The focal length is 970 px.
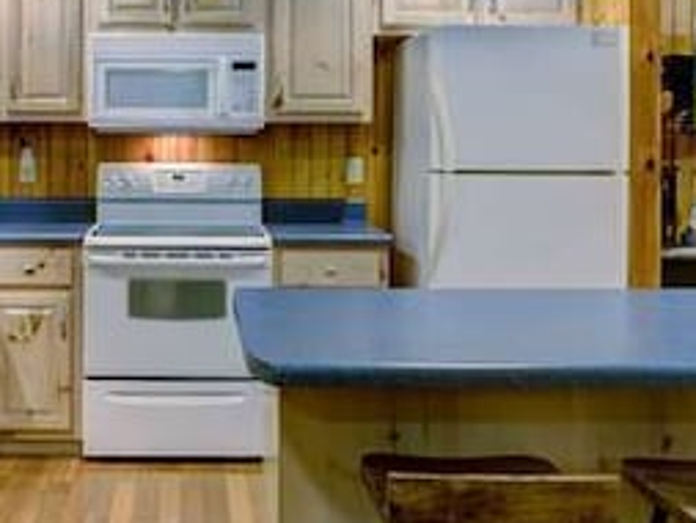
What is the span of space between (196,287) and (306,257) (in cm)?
49

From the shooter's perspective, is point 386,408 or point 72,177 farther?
point 72,177

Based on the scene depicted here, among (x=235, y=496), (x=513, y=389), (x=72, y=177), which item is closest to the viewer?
(x=513, y=389)

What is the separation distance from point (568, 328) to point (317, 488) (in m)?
0.63

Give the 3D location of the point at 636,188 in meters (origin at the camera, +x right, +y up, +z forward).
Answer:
(1.13, 0.30, 4.06)

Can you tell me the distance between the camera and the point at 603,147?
12.7ft

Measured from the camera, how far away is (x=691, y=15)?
4.81m

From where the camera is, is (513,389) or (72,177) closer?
(513,389)

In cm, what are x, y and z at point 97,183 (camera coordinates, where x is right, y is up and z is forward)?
(-116, 36, 436)

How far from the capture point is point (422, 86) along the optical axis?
3937 millimetres

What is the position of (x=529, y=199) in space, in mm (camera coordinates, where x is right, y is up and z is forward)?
(675, 247, 3834)

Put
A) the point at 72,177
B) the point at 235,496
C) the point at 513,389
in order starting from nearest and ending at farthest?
the point at 513,389 → the point at 235,496 → the point at 72,177

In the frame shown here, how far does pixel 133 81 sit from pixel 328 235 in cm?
107

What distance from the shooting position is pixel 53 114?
4.13 meters

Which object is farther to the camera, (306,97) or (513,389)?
(306,97)

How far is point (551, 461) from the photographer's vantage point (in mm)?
2158

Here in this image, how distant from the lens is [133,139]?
443 cm

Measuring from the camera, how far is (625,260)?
12.9 feet

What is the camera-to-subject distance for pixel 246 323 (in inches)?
84.6

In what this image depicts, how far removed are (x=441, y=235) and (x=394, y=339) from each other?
186 cm

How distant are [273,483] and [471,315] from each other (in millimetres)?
591

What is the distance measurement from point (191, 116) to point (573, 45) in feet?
5.14

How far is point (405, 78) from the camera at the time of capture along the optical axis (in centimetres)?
426
